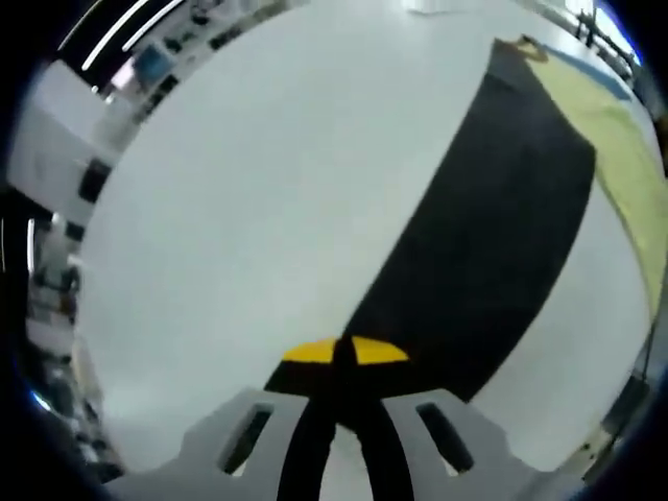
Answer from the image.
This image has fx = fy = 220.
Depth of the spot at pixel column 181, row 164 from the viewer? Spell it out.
Two hundred thirty-five millimetres

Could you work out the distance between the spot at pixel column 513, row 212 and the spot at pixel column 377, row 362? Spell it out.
One hundred twenty-three millimetres

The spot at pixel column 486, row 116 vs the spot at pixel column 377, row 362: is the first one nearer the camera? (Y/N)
N

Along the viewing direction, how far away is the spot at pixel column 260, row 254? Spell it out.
One hundred fifty-six millimetres

